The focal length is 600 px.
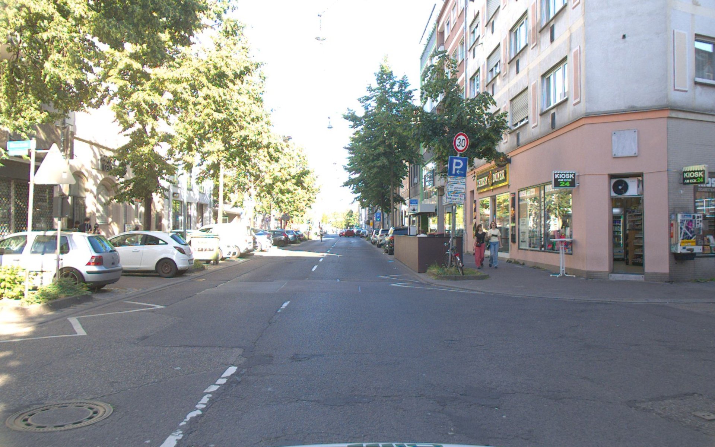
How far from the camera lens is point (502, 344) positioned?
331 inches

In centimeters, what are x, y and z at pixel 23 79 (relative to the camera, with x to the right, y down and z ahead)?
(-835, -328, 1479)

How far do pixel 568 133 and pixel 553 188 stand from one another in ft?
7.06

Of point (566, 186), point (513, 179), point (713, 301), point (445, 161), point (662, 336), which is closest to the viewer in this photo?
point (662, 336)

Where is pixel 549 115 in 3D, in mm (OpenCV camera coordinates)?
(6432, -3431, 20786)

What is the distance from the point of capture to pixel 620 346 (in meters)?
8.34

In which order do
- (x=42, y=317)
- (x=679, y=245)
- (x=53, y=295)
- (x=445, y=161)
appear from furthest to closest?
(x=445, y=161)
(x=679, y=245)
(x=53, y=295)
(x=42, y=317)

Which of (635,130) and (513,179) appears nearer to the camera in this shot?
(635,130)

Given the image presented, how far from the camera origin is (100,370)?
6.51 m

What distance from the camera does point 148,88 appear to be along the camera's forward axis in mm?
21193

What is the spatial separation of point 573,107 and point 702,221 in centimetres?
517

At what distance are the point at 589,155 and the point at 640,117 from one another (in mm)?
1628

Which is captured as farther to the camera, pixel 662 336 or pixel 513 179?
pixel 513 179

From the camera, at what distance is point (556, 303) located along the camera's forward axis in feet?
43.9

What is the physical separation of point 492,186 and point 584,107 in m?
10.8

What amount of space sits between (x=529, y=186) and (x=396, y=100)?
2541cm

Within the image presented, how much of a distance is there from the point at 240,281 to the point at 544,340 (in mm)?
12291

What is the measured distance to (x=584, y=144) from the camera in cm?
1769

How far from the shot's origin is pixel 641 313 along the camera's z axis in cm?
1157

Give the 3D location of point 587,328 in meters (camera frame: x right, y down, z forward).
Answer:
(3.60, 1.66, 9.65)

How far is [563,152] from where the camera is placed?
63.5 feet

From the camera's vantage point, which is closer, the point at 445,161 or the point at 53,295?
the point at 53,295

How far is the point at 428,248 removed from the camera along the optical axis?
71.8 feet
